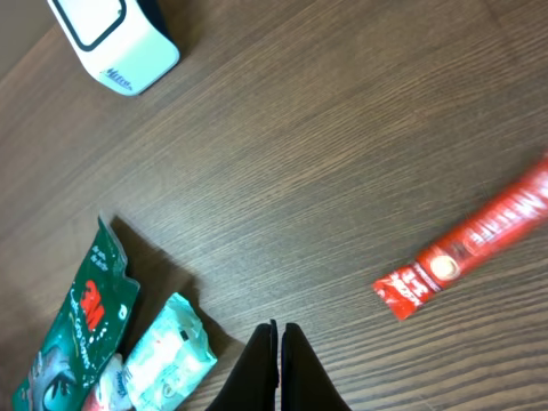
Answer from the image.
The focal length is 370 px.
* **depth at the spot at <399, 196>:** 11.3in
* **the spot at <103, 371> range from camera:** 14.1in
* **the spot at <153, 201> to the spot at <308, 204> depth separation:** 3.4in
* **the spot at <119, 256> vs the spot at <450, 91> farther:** the spot at <119, 256>
